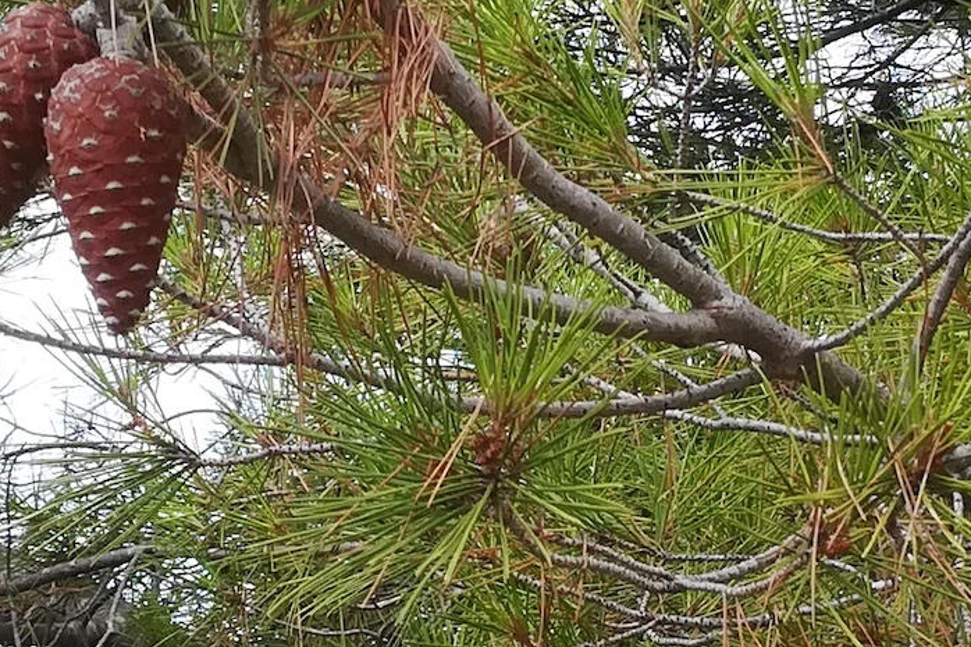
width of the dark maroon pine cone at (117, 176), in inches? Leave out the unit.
1.8
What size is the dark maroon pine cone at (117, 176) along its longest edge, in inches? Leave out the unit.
3.6
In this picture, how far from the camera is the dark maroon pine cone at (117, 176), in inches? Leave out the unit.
47.2
